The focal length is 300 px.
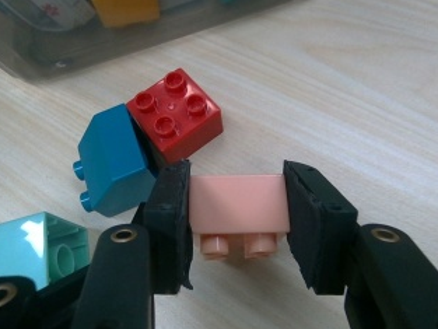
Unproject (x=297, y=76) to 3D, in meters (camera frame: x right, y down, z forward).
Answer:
(0.040, -0.045, 0.157)

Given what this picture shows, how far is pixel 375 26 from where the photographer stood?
166mm

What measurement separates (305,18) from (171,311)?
16.4cm

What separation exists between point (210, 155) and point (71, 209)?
0.069 metres

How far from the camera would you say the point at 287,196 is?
97 mm

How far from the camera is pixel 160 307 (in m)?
0.120

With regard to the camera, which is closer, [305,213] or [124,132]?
[305,213]

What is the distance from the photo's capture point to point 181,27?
169mm

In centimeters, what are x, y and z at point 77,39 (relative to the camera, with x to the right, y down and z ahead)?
(-7.2, -6.3, 15.1)

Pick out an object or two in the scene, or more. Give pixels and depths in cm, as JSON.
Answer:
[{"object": "dark teal brick", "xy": [114, 160], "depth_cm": 11.1}, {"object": "pale turquoise brick", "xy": [26, 249], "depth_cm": 10.1}, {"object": "red brick", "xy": [177, 118], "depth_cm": 13.1}]

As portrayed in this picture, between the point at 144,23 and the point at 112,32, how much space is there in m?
0.018

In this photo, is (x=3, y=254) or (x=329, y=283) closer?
(x=329, y=283)

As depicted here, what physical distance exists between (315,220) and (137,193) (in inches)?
2.97

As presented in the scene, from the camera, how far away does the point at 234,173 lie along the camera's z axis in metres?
0.139

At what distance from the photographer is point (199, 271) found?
124mm

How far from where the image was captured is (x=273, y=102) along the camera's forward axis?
15.2 cm

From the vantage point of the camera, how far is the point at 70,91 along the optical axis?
166 mm

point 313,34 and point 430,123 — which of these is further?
point 313,34
